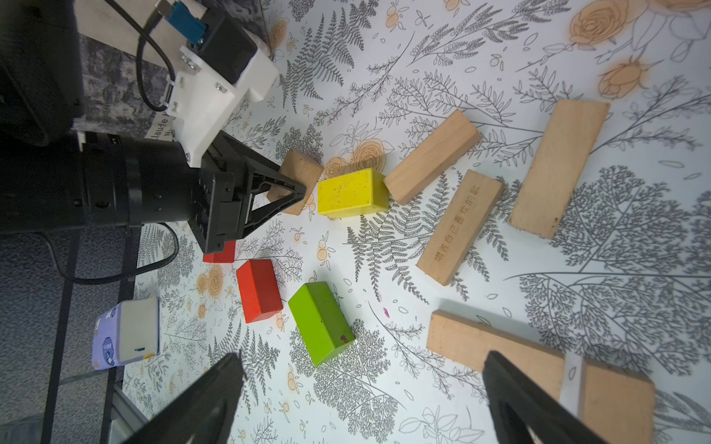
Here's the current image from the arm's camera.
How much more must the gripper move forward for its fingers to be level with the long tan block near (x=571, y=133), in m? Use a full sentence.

In the pointing direction, the distance still to close between the jaws and the long tan block near (x=571, y=133) is 0.090 m.

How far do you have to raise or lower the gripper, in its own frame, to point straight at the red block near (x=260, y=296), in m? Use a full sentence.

The up/down move of the end effector in its own frame that lines it up with the red block near (x=260, y=296) is 0.100 m down.

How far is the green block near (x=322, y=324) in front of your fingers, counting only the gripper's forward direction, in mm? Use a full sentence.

The axial distance from the jaws to the green block near (x=322, y=324) is 92 mm.

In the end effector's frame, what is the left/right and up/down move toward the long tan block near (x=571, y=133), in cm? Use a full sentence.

In the gripper's own frame, pointing the fingers straight at the long tan block near (x=571, y=133) calls for a shift of 12.3 cm to the right and 6.7 cm up.

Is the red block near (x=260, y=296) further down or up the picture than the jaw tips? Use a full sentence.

In the picture, the red block near (x=260, y=296) appears further up.

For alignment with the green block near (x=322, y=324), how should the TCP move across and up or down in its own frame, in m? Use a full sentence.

The alignment correction needed for the green block near (x=322, y=324) in the gripper frame is 0.033 m to the left and 0.080 m down.

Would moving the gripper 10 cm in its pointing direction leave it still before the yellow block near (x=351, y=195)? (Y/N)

Y

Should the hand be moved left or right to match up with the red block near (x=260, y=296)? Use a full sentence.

Horizontally, the red block near (x=260, y=296) is offset from the gripper to the left.

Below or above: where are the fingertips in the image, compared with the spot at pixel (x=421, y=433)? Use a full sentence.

The fingertips appear above the spot at pixel (x=421, y=433) in the image.

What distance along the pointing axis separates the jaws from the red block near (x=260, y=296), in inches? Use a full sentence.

The along-axis distance from the fingertips to the red block near (x=260, y=296) works out to 5.8 in.

